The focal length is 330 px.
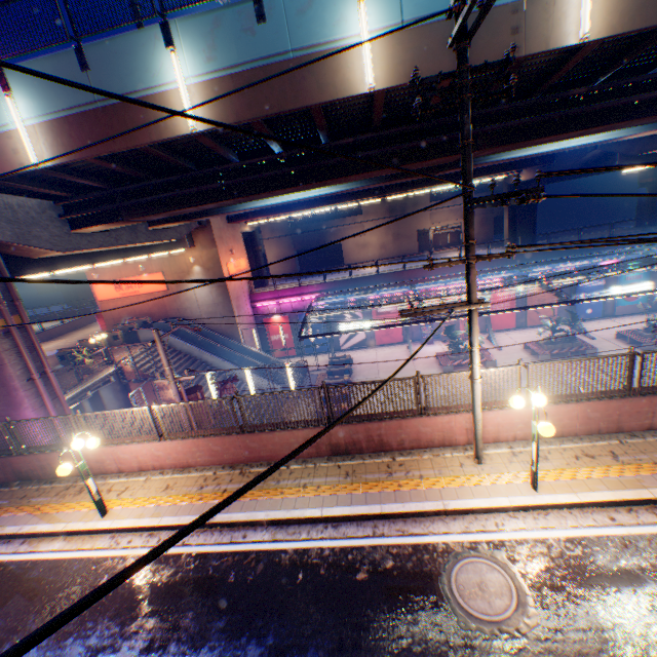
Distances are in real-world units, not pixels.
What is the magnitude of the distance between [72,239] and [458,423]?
1646 cm

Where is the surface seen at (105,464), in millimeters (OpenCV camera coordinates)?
(-6983, 4254, 10273)

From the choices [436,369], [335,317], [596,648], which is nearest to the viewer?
[596,648]

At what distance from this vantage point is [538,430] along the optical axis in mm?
6391

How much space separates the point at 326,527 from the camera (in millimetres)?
7480

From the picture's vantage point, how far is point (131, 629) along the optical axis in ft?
20.1

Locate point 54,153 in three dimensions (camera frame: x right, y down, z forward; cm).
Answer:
(-810, -518, 973)

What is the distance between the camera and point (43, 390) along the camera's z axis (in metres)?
12.2

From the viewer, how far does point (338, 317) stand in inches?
1262

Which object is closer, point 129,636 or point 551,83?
point 129,636

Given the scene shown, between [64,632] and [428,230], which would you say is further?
[428,230]

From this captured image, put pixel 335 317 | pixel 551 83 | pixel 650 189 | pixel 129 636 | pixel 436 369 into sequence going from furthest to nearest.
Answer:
pixel 650 189
pixel 335 317
pixel 436 369
pixel 551 83
pixel 129 636

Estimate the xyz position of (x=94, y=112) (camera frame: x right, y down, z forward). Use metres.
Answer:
(-6.60, -6.11, 9.28)

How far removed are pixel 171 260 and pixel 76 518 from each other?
22.5 metres

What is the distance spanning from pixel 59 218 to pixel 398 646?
57.4ft

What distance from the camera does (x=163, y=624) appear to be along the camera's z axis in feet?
20.1

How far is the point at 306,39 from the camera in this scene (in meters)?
8.27

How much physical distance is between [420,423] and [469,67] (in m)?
7.75

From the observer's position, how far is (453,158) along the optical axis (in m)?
12.5

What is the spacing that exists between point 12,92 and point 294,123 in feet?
26.0

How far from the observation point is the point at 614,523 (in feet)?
21.2

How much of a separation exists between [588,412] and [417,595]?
6.14m

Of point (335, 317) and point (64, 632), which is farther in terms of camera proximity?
point (335, 317)
